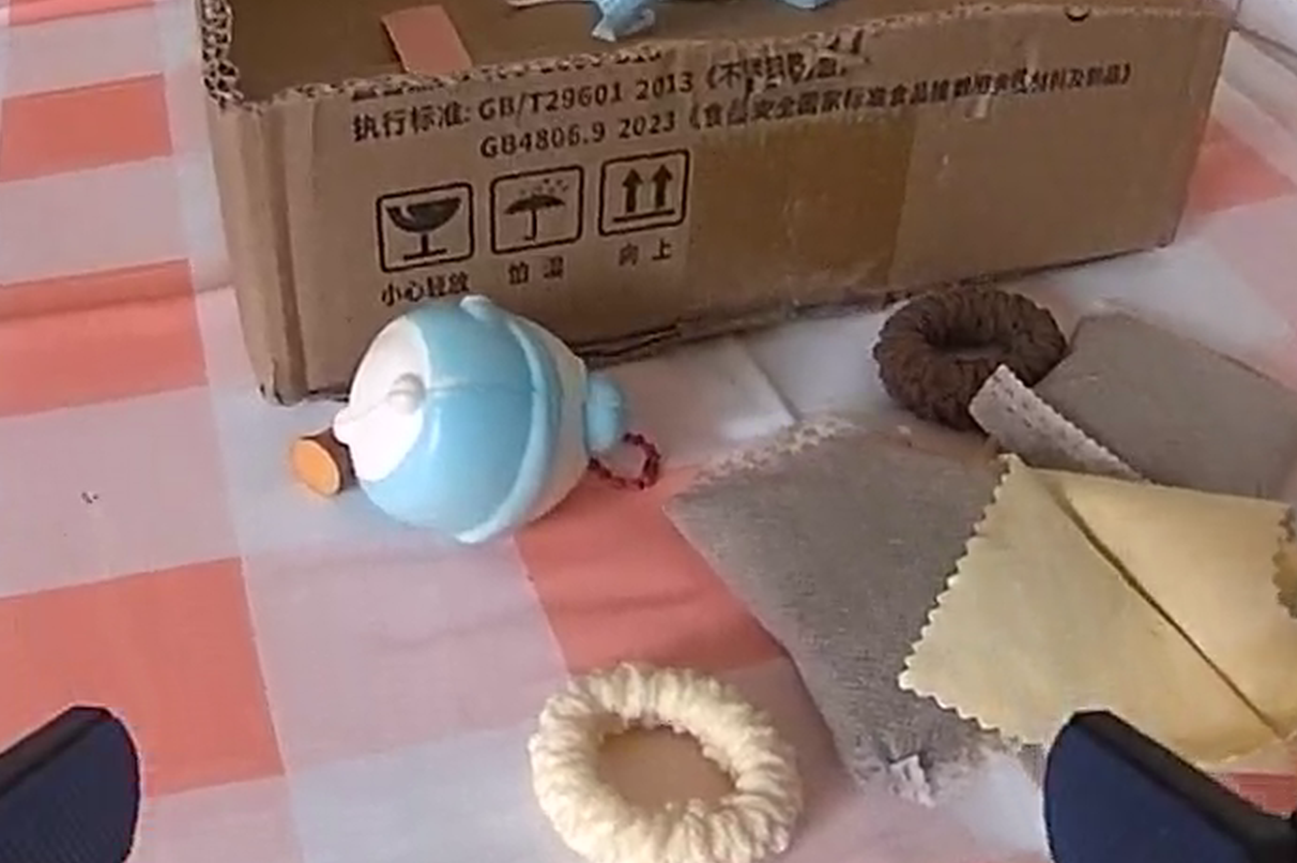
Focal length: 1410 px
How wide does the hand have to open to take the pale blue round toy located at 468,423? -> 0.047 m, roughly.
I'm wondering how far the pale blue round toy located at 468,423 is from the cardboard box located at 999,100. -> About 0.154 m.
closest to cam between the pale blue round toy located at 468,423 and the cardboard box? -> The pale blue round toy, by the look of it.
